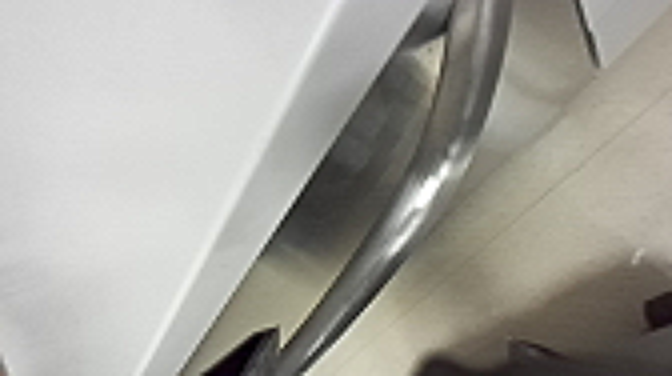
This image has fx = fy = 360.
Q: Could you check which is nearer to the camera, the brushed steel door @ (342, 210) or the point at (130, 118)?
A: the point at (130, 118)
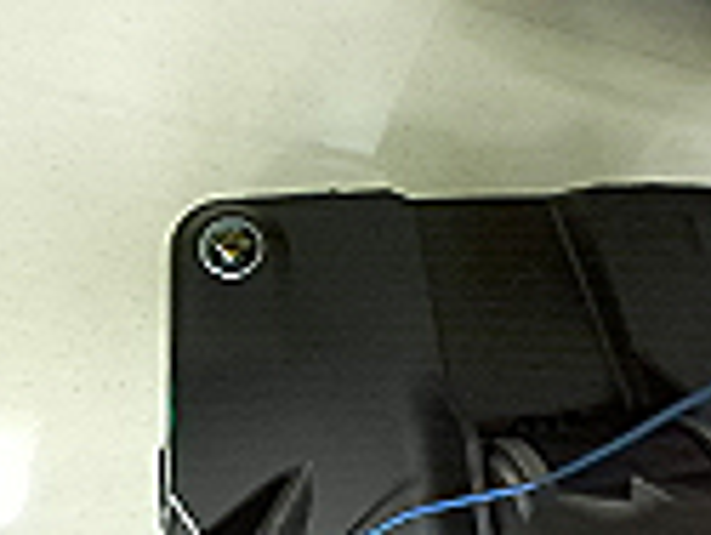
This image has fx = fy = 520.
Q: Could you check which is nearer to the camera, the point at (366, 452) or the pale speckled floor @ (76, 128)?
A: the point at (366, 452)
